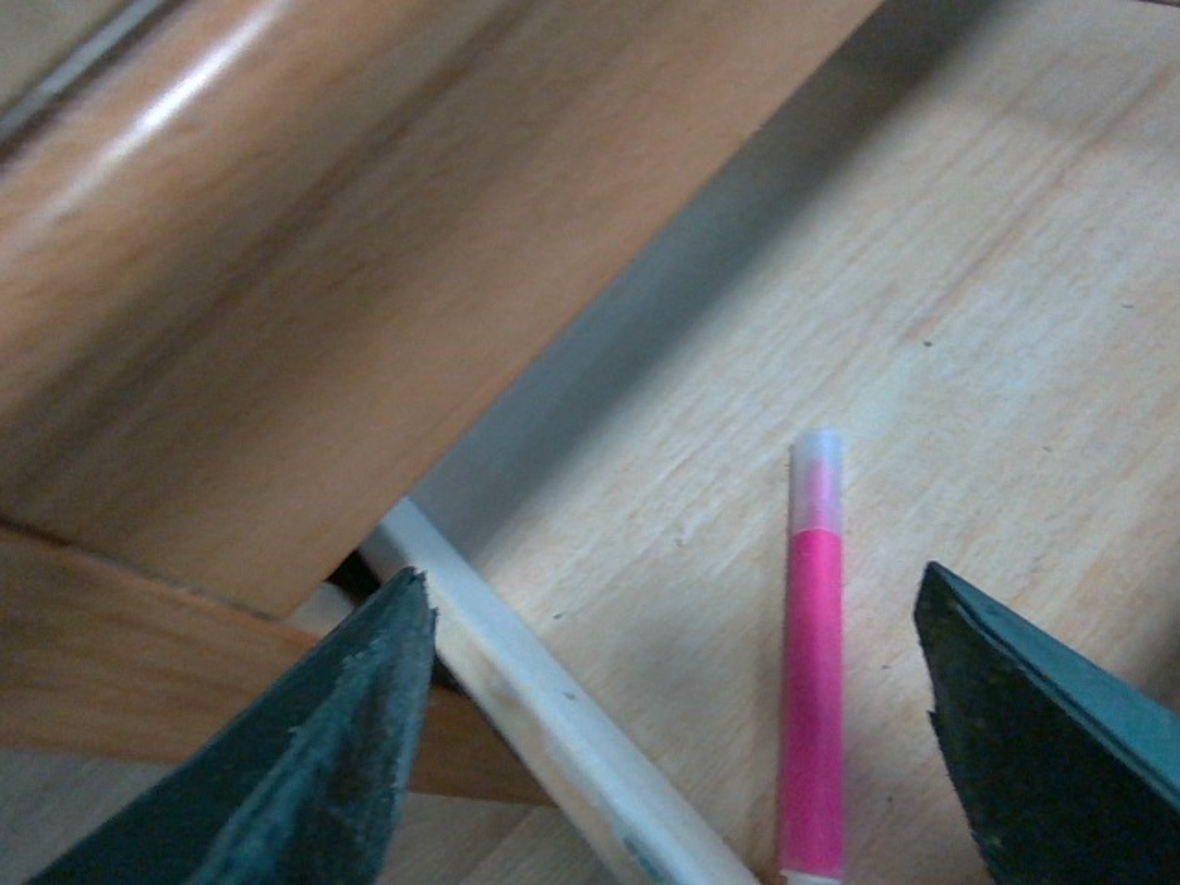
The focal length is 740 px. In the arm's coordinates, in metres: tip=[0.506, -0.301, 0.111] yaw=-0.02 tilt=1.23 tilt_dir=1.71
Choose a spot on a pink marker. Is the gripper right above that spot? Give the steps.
Pink marker: pixel (812, 708)
Going straight down, the gripper lands at: (812, 798)
Error right in the image ≈ 0.005 m
Error up in the image ≈ 0.022 m
Image right, in the arm's axes = (cos(yaw), sin(yaw)) = (cos(-0.02), sin(-0.02)) = (1.000, -0.020)
Image up, in the arm's axes = (-sin(yaw), cos(yaw)) = (0.020, 1.000)
Move = error right · image right + error up · image up = 0.005 · (1.000, -0.020) + 0.022 · (0.020, 1.000) = (0.005, 0.022) m
New position = tip + move = (0.506, -0.301) + (0.005, 0.022) = (0.511, -0.279) m
Length of the move = √(0.005² + 0.022²) = 0.023 m
Lined up (within 0.02 m)? 0.023 ≥ 0.02, so no
